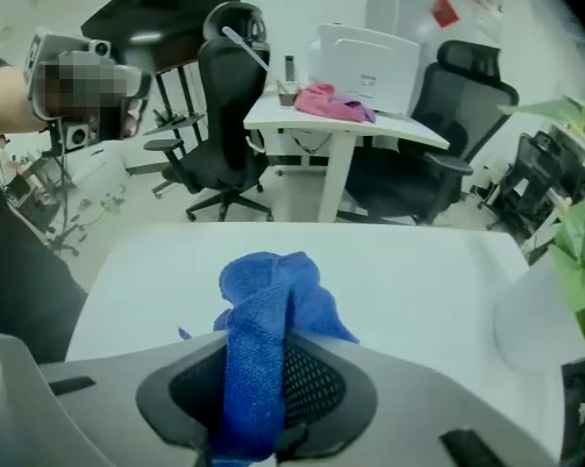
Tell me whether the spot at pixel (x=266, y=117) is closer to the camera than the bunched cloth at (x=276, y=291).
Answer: No
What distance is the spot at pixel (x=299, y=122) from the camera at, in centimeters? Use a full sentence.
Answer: The z-distance from the camera to the spot at pixel (x=299, y=122) is 40 cm.
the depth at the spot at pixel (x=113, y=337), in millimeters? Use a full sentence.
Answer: The z-distance from the camera to the spot at pixel (x=113, y=337) is 86 mm.
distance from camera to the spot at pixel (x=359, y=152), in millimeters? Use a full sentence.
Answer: The camera is separated from the spot at pixel (x=359, y=152) by 841 mm.
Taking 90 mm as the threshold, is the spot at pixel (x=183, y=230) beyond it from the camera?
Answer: Yes
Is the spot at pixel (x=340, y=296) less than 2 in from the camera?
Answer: No
